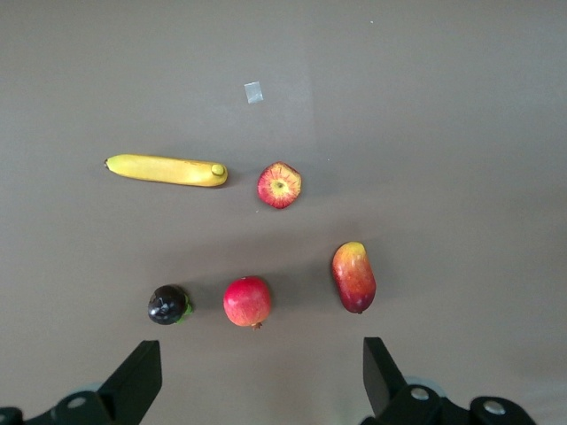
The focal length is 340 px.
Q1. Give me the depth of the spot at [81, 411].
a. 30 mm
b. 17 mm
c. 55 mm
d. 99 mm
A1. d.

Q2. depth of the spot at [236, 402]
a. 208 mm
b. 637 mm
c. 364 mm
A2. b.

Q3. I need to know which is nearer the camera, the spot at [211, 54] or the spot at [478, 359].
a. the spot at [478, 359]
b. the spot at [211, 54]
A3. b.

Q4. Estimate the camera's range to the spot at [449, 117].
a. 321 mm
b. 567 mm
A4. b.

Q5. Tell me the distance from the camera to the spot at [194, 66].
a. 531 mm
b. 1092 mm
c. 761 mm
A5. a.

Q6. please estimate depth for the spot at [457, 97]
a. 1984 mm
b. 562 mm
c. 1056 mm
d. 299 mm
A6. b.

